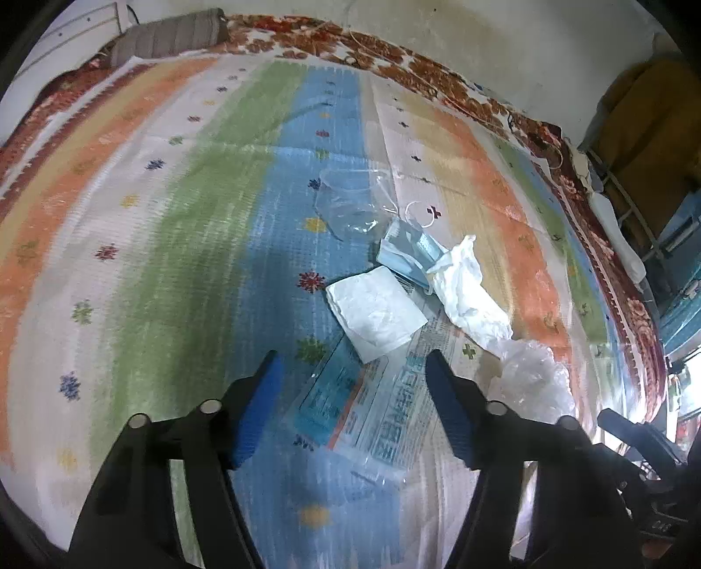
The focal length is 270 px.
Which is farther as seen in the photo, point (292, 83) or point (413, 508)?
point (292, 83)

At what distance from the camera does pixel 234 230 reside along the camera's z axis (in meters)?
0.21

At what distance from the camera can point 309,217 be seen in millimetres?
246

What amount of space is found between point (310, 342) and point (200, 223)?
0.14 metres

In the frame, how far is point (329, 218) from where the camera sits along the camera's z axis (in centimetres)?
25.3

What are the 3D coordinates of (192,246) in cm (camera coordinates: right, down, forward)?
(-13.3, -3.6, 19.1)

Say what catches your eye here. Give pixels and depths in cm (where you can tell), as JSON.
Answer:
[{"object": "folded blue face mask", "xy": [410, 254], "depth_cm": 22.6}, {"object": "printed wrapper", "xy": [377, 416], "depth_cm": 16.3}, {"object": "red flowered blanket", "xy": [394, 53]}, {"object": "woven striped mat", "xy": [175, 219], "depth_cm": 19.6}, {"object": "thin transparent film", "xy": [351, 206]}, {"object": "flat white tissue", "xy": [377, 311], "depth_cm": 20.1}]

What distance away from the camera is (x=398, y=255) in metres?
0.23

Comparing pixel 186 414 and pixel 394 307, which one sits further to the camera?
pixel 394 307

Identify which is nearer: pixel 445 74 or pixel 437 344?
pixel 437 344

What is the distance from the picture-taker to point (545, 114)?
76.0cm

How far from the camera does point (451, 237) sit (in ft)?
0.99

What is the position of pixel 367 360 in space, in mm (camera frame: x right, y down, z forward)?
(9, 50, 185)

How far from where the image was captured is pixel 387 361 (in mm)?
197

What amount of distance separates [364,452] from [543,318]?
303mm

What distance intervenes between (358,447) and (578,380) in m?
0.35

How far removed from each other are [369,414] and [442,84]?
931mm

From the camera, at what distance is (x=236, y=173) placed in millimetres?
244
